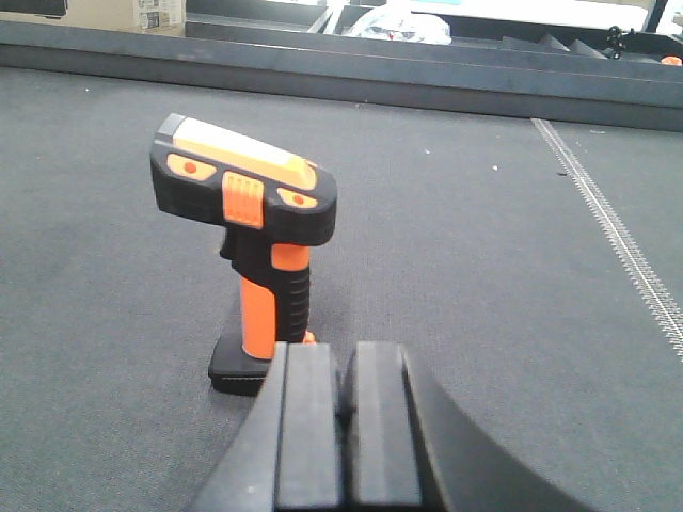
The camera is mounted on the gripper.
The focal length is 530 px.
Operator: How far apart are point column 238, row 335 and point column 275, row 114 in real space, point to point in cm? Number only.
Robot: 52.0
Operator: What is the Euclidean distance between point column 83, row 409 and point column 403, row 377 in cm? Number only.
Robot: 32.1
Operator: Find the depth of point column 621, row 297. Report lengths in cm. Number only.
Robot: 49.2
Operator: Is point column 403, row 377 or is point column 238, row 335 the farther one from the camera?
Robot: point column 238, row 335
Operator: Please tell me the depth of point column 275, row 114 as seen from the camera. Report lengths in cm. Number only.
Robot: 83.0
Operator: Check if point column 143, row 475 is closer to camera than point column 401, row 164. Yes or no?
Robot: Yes.
